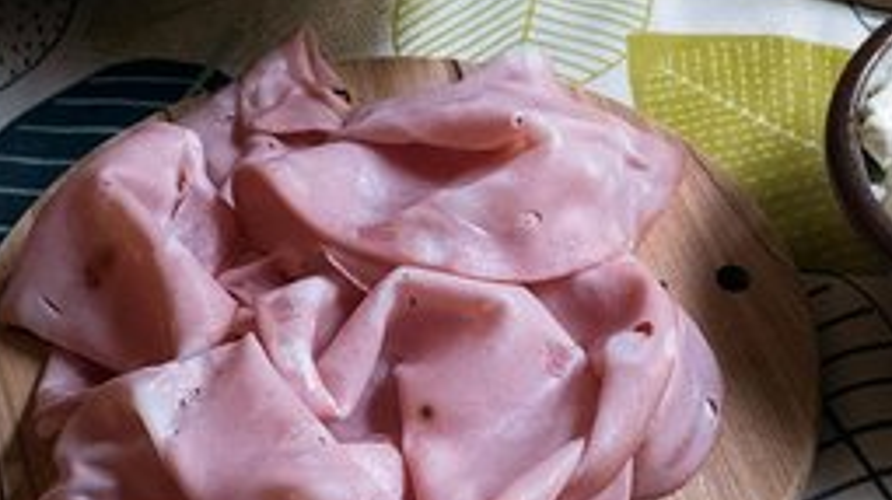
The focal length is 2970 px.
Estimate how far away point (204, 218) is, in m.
0.883
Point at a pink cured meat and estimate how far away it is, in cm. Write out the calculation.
Position in the image: (369, 358)
Edge pixels: (12, 288), (711, 428)
Apparent size = √((711 - 12)² + (428 - 288)²) = 713 px
Physical size ≈ 19.9 cm
Distance from the camera = focal length × physical size / apparent size = 2970 × 19.9 / 713 = 82.9 cm
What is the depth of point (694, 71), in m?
0.986
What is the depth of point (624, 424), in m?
0.812
